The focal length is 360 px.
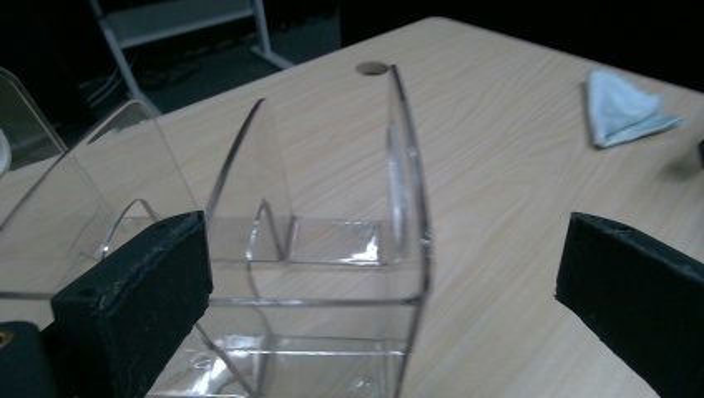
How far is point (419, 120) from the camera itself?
42.3cm

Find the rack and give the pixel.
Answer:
[332,206]

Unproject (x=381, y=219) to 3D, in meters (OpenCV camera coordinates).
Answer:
(0.025, 0.017, 0.312)

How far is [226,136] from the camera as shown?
0.407m

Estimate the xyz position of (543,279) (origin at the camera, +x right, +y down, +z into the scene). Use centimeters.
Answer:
(14.2, 5.9, 26.6)

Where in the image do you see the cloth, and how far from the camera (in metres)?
[623,106], 0.410 metres

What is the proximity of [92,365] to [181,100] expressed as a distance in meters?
2.024

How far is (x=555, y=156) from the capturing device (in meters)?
0.371

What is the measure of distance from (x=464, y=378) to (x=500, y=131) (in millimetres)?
281

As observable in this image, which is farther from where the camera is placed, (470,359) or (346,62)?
(346,62)

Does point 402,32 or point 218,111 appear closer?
point 218,111

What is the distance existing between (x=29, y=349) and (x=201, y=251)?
38mm

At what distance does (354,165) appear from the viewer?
36.7cm

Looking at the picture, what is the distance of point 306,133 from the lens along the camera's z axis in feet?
1.343

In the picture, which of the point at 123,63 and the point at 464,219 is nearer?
the point at 464,219

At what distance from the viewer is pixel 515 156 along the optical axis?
0.372 metres

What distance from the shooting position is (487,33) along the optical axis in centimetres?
61.4

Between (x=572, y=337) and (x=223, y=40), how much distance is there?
258.5 centimetres

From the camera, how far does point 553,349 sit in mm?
229
